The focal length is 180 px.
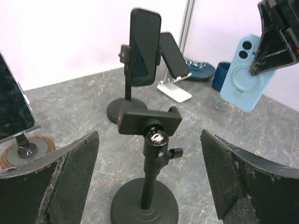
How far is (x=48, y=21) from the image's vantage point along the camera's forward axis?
0.52 metres

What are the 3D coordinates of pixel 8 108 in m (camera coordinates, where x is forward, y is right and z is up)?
(0.309, -0.244, 0.007)

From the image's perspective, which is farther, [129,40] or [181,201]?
[129,40]

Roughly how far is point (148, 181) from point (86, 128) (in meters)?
0.26

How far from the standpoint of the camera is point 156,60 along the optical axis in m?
0.41

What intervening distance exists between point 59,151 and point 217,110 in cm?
52.6

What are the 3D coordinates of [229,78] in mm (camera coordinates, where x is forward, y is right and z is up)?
(368, 156, 70)

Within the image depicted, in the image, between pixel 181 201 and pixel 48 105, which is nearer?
pixel 181 201

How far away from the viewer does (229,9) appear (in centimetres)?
70.3

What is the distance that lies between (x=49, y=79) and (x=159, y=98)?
366 millimetres

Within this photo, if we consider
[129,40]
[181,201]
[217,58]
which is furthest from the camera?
[217,58]

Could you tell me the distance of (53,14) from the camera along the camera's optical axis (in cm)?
51.7

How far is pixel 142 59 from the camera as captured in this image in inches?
14.88

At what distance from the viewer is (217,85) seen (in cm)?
64.8

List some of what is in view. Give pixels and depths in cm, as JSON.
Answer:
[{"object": "empty phone stand", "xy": [149, 122], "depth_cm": 20.5}]

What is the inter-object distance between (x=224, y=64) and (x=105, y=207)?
1.936 feet

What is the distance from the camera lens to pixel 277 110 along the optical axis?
0.60m

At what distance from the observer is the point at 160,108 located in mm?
540
